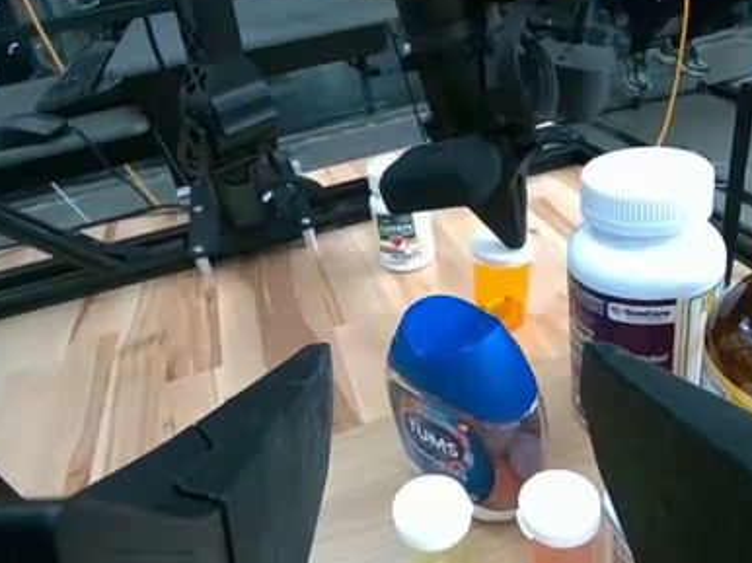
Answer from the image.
1. How wide do my fingers need to spread to hold the white cap at 649,184 (inches)? No need to be exact. Return JSON.
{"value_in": 2}
2. Depth of the white bottle at 643,246 from the viewer (inches)? No need to be exact. Return JSON.
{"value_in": 10}
3. What distance separates the white cap at 649,184 from the camera (inches)? No need to be exact. Return JSON.
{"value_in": 9}
4. Could you estimate how far the blue-capped bottle at 462,386 is from the camera (inches)? No need to be exact. Return JSON.
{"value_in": 9}
